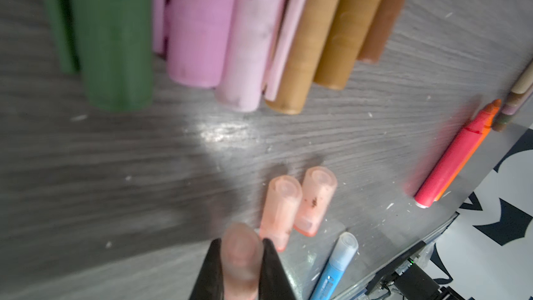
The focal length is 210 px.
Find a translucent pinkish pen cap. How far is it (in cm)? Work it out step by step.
Pixel: (319, 184)
Opposite edges: (300, 232), (326, 168)
Size in pixels = √((326 - 300)² + (232 - 168)²) = 69 px
True size ≈ 3.7 cm
Depth = focal length · true size / size in pixels = 210 · 3.7 / 69 = 11.3 cm
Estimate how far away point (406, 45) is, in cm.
10.0
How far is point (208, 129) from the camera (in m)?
0.070
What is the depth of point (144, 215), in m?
0.075
